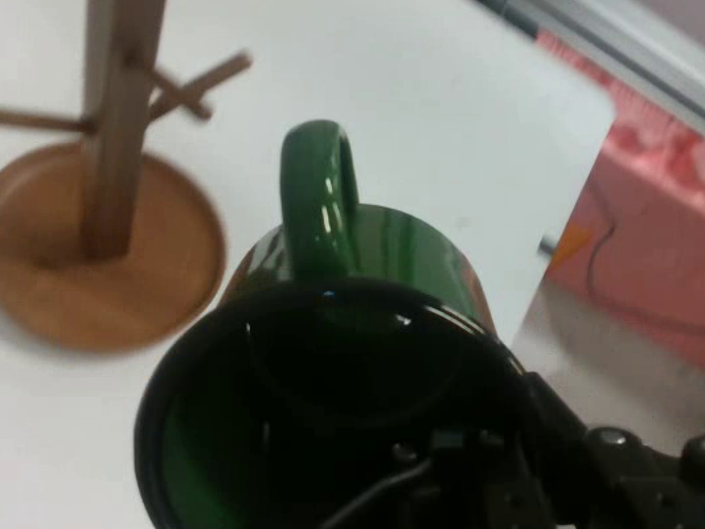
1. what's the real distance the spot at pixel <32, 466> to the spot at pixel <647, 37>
77.7 centimeters.
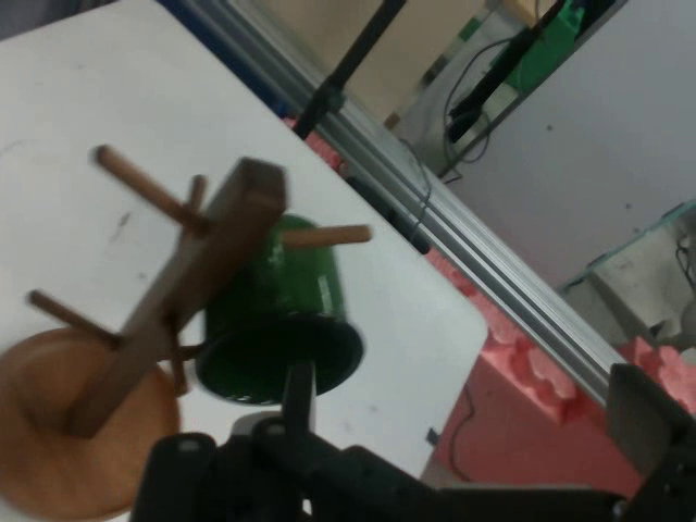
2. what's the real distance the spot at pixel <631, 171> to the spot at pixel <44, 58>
86.1 centimeters.
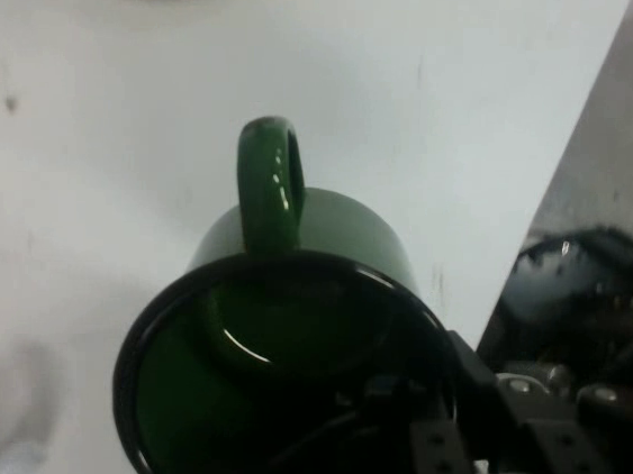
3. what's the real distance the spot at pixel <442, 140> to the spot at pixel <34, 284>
22.9 centimeters.
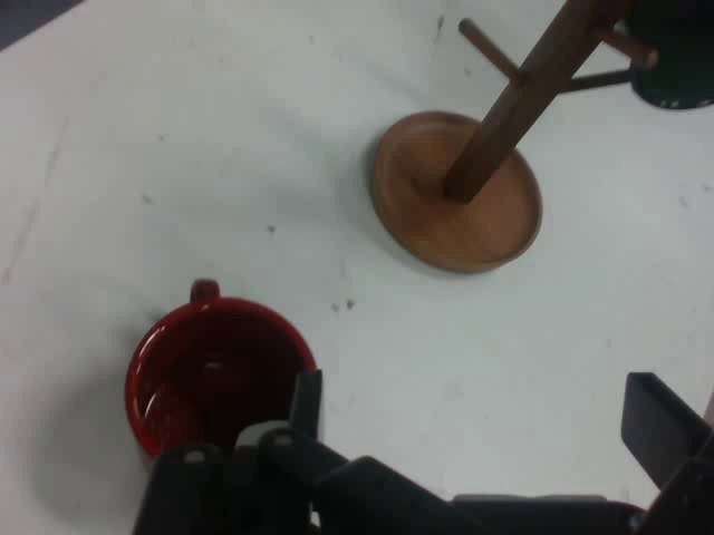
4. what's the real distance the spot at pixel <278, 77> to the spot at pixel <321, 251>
16.5 centimeters.
